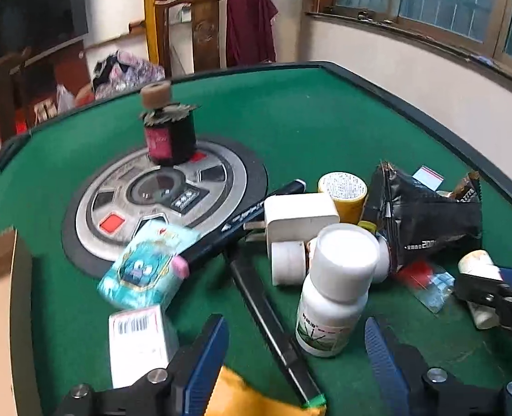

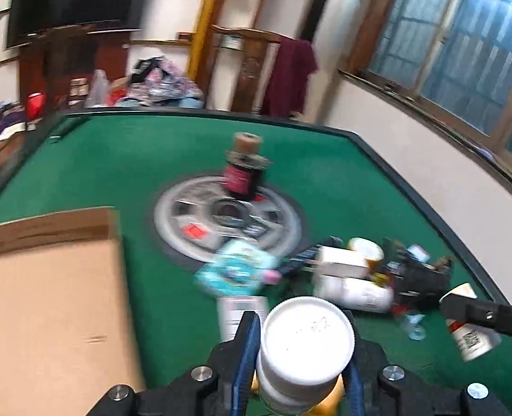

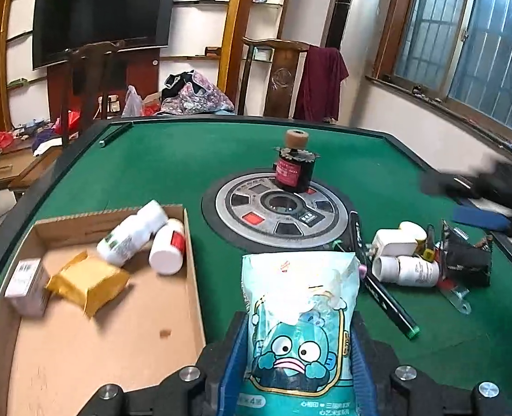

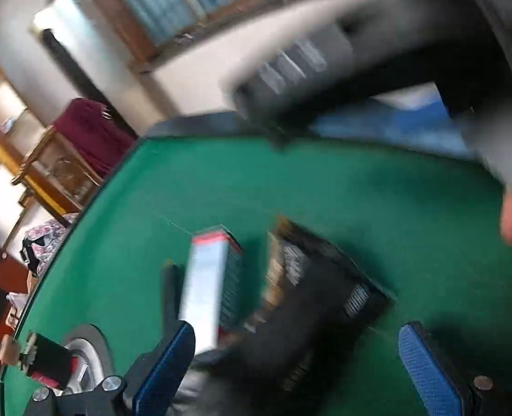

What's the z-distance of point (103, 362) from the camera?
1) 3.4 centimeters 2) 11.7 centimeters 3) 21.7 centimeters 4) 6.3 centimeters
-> 3) 21.7 centimeters
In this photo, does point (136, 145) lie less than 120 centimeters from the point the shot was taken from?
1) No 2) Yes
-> 2) Yes
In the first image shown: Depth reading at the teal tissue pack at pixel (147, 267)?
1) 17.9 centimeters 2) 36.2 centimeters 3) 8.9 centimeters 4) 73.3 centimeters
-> 1) 17.9 centimeters
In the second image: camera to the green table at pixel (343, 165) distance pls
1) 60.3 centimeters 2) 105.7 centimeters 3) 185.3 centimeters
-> 1) 60.3 centimeters
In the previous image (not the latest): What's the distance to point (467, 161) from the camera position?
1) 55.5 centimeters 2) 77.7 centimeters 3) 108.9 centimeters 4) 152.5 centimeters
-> 3) 108.9 centimeters
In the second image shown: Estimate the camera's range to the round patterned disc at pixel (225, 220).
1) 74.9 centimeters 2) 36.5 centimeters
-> 2) 36.5 centimeters
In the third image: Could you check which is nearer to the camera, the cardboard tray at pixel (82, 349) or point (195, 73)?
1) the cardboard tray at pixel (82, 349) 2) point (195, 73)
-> 1) the cardboard tray at pixel (82, 349)
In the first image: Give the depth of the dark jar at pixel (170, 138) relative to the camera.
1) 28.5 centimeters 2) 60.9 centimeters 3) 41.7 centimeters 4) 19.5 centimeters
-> 1) 28.5 centimeters
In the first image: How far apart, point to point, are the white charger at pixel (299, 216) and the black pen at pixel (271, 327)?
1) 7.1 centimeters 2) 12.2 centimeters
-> 1) 7.1 centimeters
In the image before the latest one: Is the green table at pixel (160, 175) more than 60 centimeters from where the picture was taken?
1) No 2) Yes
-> 1) No
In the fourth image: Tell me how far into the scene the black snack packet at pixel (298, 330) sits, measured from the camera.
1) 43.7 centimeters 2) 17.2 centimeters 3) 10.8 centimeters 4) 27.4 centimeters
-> 3) 10.8 centimeters
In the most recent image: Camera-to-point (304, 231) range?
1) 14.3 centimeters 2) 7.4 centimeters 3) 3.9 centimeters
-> 1) 14.3 centimeters
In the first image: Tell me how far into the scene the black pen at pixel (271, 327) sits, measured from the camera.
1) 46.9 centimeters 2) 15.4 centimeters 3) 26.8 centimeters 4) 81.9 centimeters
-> 2) 15.4 centimeters
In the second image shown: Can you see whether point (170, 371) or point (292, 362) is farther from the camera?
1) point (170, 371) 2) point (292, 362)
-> 1) point (170, 371)
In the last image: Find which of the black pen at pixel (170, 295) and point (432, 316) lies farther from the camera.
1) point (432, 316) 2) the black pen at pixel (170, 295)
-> 2) the black pen at pixel (170, 295)
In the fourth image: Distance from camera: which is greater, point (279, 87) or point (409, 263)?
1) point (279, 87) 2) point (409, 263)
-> 2) point (409, 263)
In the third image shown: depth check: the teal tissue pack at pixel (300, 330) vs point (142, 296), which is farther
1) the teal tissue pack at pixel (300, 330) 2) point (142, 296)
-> 2) point (142, 296)
